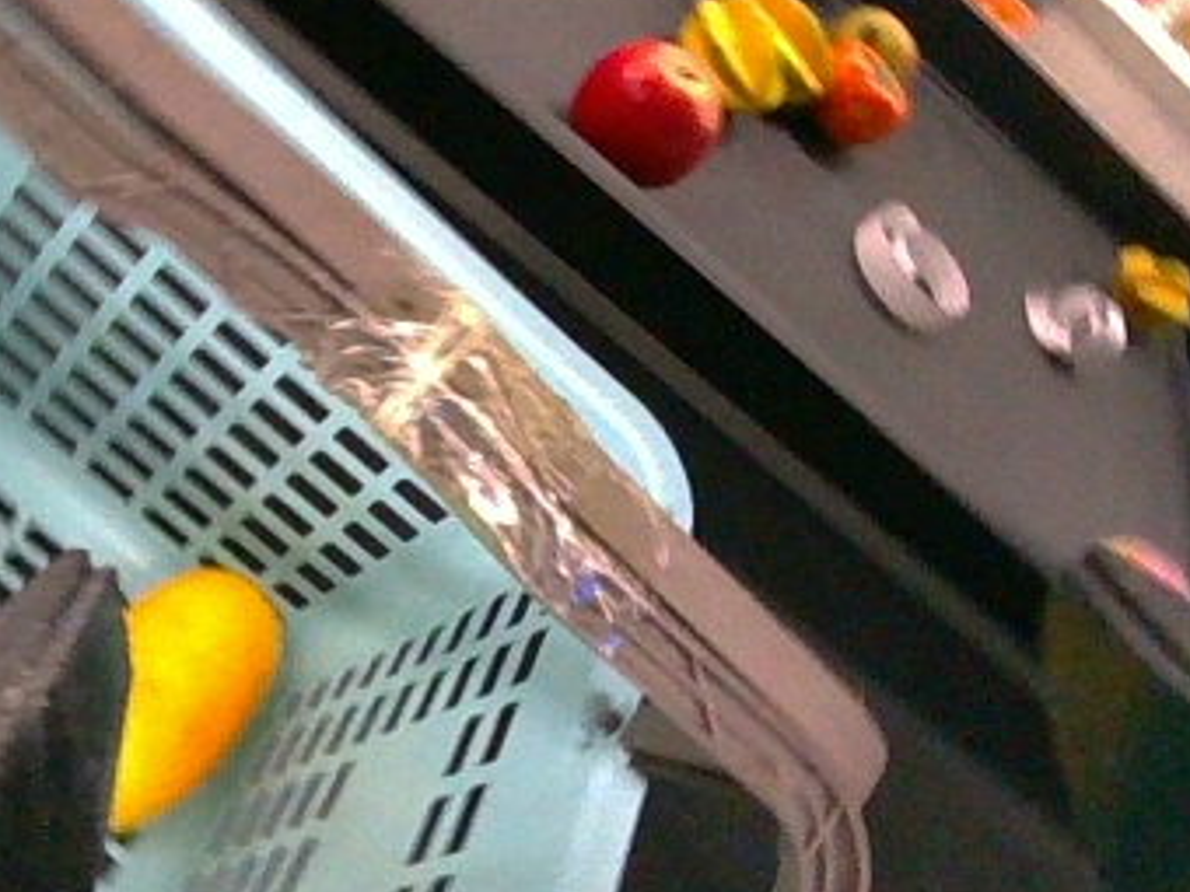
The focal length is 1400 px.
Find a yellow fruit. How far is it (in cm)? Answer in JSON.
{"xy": [204, 627], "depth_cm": 49.3}
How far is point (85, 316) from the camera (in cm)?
48.5
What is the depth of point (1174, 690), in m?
0.08
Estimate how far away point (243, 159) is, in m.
0.23
